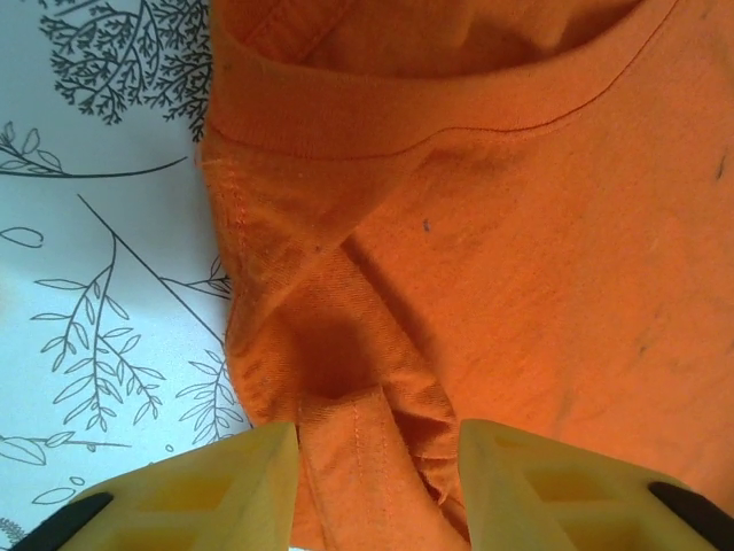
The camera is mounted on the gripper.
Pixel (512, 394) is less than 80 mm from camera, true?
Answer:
No
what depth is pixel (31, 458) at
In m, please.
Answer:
About 0.108 m.
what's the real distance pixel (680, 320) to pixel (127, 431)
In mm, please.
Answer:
Roughly 249 mm.
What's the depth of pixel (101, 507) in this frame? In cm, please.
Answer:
Roughly 6.0 cm.
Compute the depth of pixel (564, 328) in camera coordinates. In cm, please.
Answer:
Pixel (564, 328) sits about 18.0 cm away.
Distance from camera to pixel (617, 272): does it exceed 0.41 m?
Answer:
No
